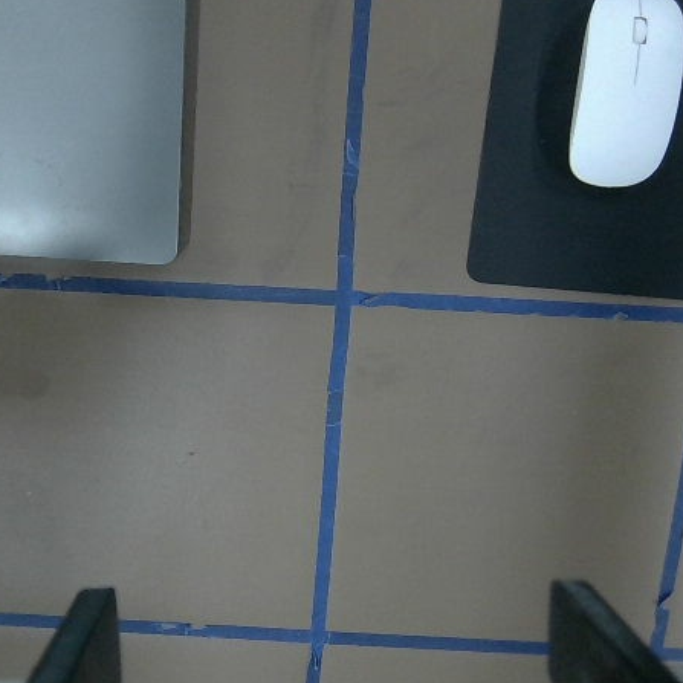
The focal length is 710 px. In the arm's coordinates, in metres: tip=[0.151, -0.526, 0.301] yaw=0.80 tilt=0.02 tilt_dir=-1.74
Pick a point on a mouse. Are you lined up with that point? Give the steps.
Mouse: at (631, 63)
Where the gripper would land: (302, 377)
Offset right in the picture ≈ 0.190 m
Offset up in the picture ≈ 0.185 m
Picture right, in the arm's axes = (cos(yaw), sin(yaw)) = (cos(0.80), sin(0.80)) = (0.697, 0.717)
Picture up, in the arm's axes = (-sin(yaw), cos(yaw)) = (-0.717, 0.697)
Move = offset right · picture right + offset up · picture up = 0.190 · (0.697, 0.717) + 0.185 · (-0.717, 0.697) = (0.000, 0.265) m
Goal = tip + move = (0.151, -0.526) + (0.000, 0.265) = (0.151, -0.261) m
Length of the move = √(0.000² + 0.265²) = 0.265 m
Lined up (within 0.02 m)? 0.265 ≥ 0.02, so no
